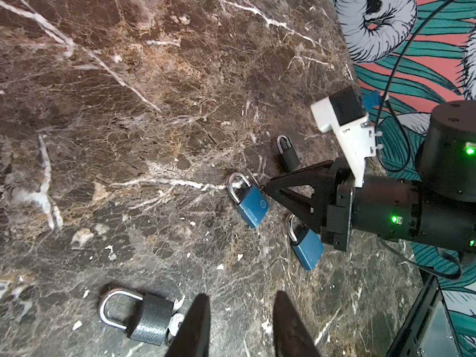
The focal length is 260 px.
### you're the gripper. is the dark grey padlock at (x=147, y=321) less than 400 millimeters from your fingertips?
Yes

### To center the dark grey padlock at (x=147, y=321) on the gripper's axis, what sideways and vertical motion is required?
72 millimeters to the left, then 121 millimeters down

